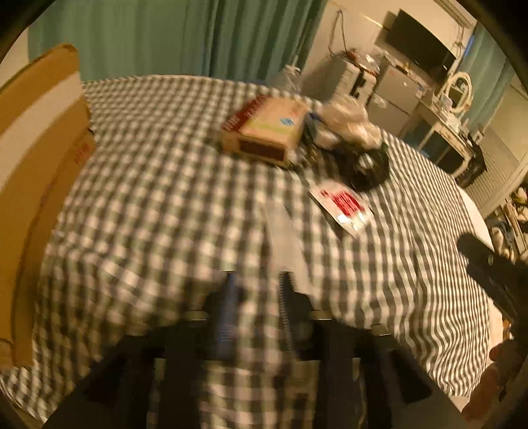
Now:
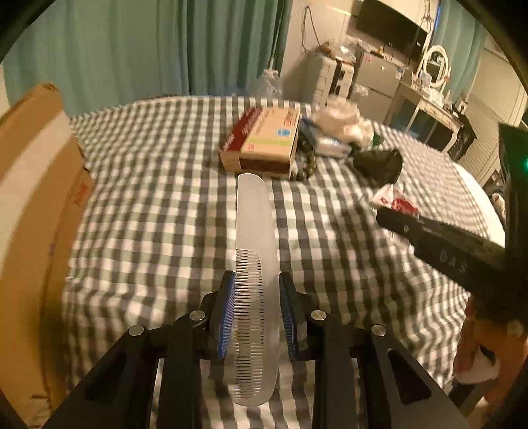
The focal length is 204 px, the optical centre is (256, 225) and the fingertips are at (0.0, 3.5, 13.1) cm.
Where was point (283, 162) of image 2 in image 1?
[280, 148]
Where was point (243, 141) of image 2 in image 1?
[244, 124]
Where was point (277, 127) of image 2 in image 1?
[281, 116]
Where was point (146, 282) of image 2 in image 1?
[126, 244]
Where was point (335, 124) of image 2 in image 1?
[339, 119]
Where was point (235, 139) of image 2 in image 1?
[239, 121]
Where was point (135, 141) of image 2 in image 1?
[142, 111]
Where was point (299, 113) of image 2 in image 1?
[308, 107]
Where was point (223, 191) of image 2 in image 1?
[216, 169]
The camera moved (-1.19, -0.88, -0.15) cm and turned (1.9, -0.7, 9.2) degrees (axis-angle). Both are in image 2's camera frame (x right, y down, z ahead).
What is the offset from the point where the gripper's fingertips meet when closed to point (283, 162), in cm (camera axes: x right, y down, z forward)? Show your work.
Same point in image 1: (280, 148)
Lens distortion: small
Corrected for the turn = (280, 148) rotated by (-1.9, 0.7, -9.2) degrees = (270, 153)
Shift in x = 270 - 283 = -13 px
Pixels from centre = 270 - 256 = 14 px
Depth = (focal length × move right - pixels from centre × move ahead) / shift = (204 × (-1.19) - 14 × (-0.15)) / (-13) = (-242.76 - (-2.1)) / (-13) = -240.66 / (-13) = 18.5 cm
Right of the camera ≈ 2.5 cm
Down from the camera ≈ -6.0 cm
From the fingertips = (right, down, depth) - fingertips = (2.5, -6.0, 18.5) - (0.0, 3.5, 13.1) = (2.5, -9.5, 5.4) cm
If I closed now, would that point be between the fingertips? no
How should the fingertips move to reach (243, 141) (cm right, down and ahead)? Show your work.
Same point in image 1: (244, 124)
Lens distortion: too large to triangulate
Depth by eye ≈ 19.4 cm
Right of the camera ≈ -1.3 cm
Down from the camera ≈ -8.5 cm
From the fingertips = (right, down, depth) - fingertips = (-1.3, -8.5, 19.4) - (0.0, 3.5, 13.1) = (-1.3, -12.0, 6.3) cm
If I closed now, would that point be between the fingertips? no
